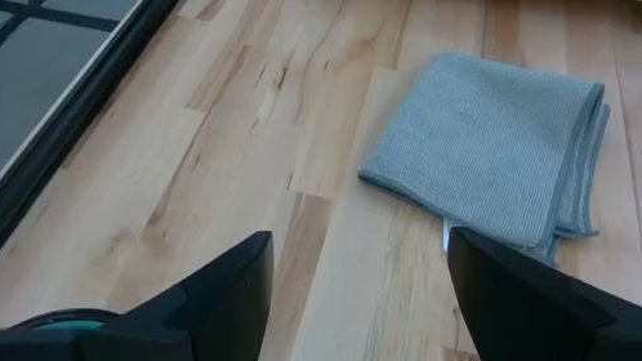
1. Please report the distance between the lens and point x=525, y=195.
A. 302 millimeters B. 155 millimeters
A. 302 millimeters
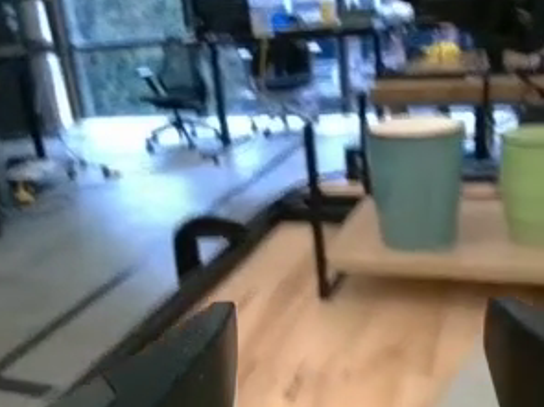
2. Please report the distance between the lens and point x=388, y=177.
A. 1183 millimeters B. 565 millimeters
B. 565 millimeters
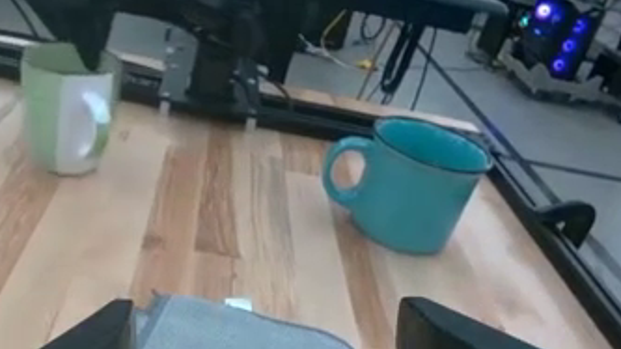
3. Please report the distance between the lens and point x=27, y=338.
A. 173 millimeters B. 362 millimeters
B. 362 millimeters
